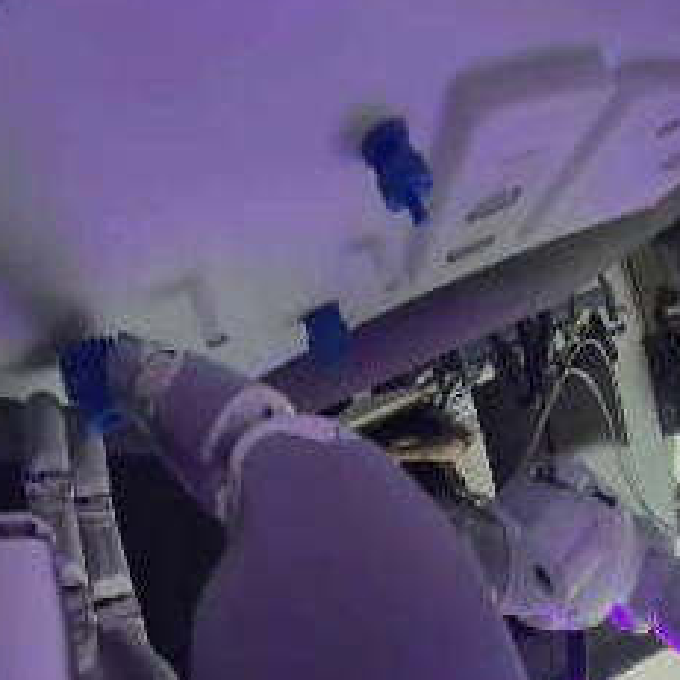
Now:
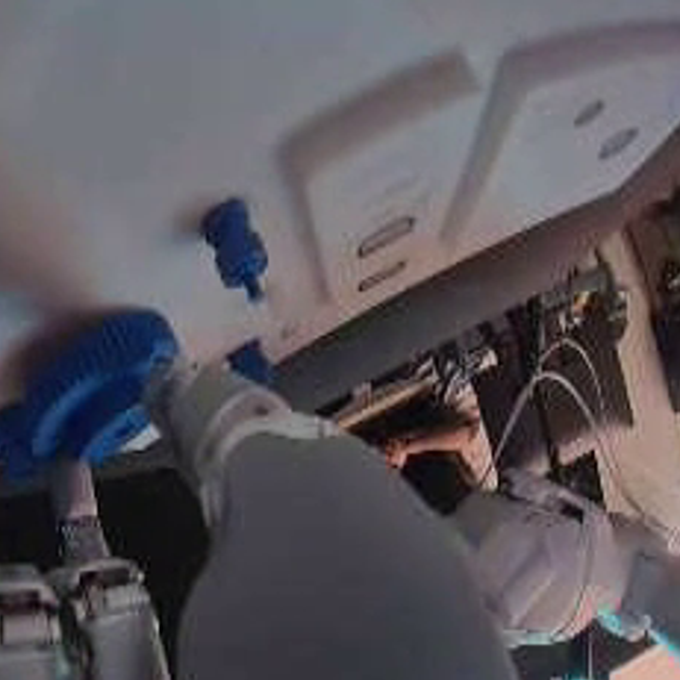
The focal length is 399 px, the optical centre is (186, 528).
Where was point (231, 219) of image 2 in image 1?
[397, 141]
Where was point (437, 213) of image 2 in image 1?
[537, 192]
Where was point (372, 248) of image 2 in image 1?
[477, 215]
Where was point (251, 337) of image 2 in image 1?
[332, 298]
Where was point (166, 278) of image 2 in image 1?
[318, 194]
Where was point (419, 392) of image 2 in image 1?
[418, 401]
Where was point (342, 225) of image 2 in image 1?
[471, 182]
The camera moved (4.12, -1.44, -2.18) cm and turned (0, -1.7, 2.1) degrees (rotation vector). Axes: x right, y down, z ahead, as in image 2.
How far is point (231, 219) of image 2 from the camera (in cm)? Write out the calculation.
Same point in image 1: (397, 141)
Lens distortion: too large to triangulate
Depth by eye ≈ 9.3 cm
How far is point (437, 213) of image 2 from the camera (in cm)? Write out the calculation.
Same point in image 1: (537, 192)
Lens distortion: too large to triangulate
Depth by eye ≈ 12.0 cm
